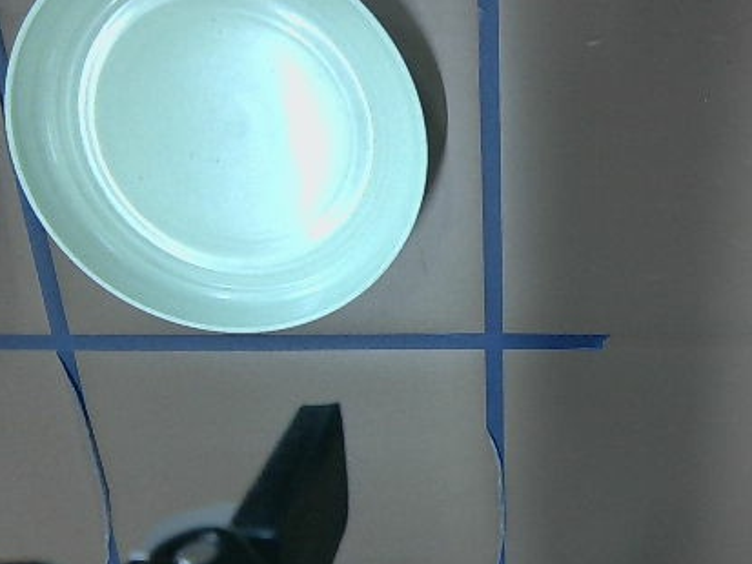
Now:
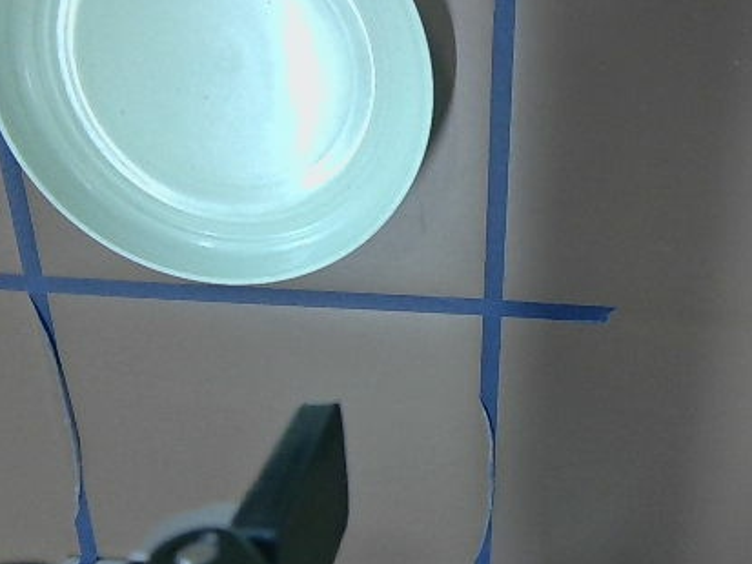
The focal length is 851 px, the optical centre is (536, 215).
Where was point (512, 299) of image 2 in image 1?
[512, 332]
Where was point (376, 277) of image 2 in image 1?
[382, 318]
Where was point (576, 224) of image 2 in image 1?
[567, 258]
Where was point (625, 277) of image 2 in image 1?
[617, 305]
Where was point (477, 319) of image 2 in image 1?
[480, 353]
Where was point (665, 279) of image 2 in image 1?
[655, 305]
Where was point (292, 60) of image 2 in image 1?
[295, 122]
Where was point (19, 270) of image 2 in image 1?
[47, 330]
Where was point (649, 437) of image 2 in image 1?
[650, 457]
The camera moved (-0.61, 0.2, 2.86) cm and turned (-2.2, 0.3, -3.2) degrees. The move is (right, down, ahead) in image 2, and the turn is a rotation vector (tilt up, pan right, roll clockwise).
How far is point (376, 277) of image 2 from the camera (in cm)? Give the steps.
In image 1: (382, 318)
Lens distortion: small
Without the rotation = (382, 318) rotated by (2.2, -0.3, 3.2) degrees = (373, 276)
Parallax in x = 373 - 376 = -3 px, too small to triangulate
Estimated depth ≈ 43.5 cm
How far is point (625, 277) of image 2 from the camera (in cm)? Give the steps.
In image 1: (617, 305)
Lens distortion: small
Without the rotation = (617, 305) rotated by (2.2, -0.3, 3.2) degrees = (608, 276)
Parallax in x = 608 - 625 = -17 px
Pixels from centre = 608 - 536 = 72 px
Depth = (focal length · move right - pixels from centre · move ahead) / parallax = (851 · (-0.61) - 72 · 2.86) / (-17) = (-519.11 - 205.92) / (-17) = -725.03 / (-17) = 42.6 cm
